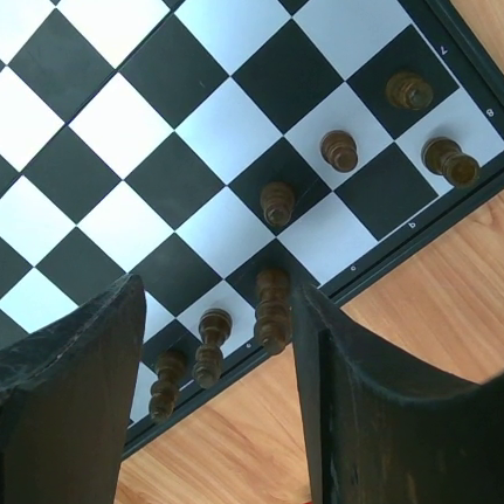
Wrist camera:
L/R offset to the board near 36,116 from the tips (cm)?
8.8 centimetres to the left
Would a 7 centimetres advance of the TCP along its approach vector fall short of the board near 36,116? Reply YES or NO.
YES
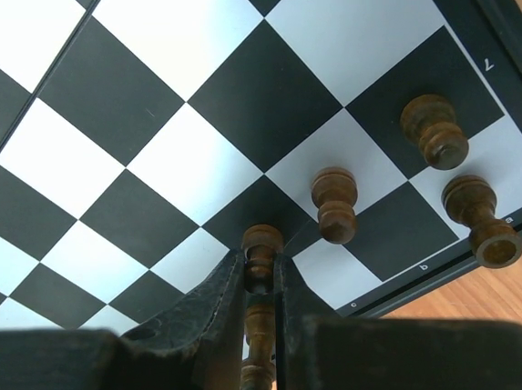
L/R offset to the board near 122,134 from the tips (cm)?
4.7 centimetres to the left
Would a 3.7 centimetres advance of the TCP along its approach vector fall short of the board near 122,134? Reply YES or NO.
NO
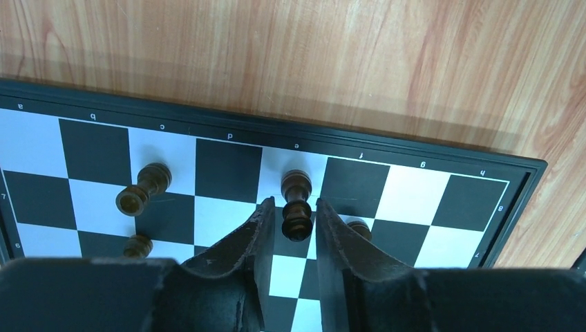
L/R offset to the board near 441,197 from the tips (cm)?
8.6 centimetres to the right
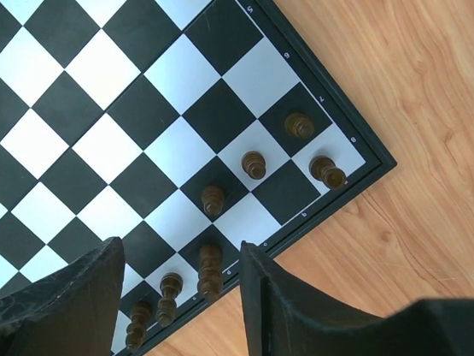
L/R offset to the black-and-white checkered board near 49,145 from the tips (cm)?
9.5 centimetres to the left
